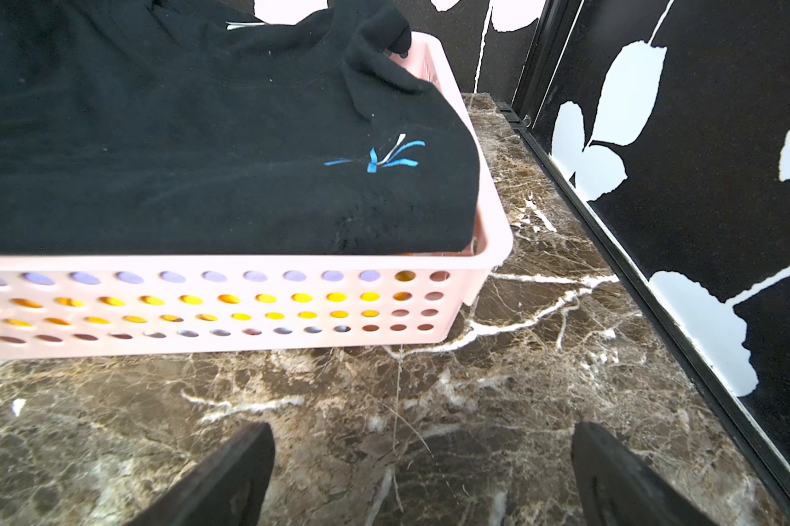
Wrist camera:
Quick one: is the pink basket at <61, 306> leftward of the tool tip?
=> Yep
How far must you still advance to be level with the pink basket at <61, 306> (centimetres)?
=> 3.8 centimeters
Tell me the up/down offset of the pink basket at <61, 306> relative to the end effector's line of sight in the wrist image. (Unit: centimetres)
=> 1.7 centimeters up
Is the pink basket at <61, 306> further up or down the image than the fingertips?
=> Up
